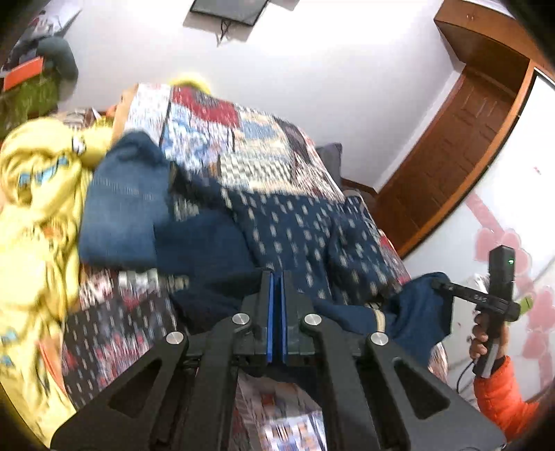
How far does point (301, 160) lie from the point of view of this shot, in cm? 67.2 cm
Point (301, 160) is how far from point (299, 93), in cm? 95.5 cm
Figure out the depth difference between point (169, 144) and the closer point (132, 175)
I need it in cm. 10.9 cm
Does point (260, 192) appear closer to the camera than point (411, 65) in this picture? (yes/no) yes
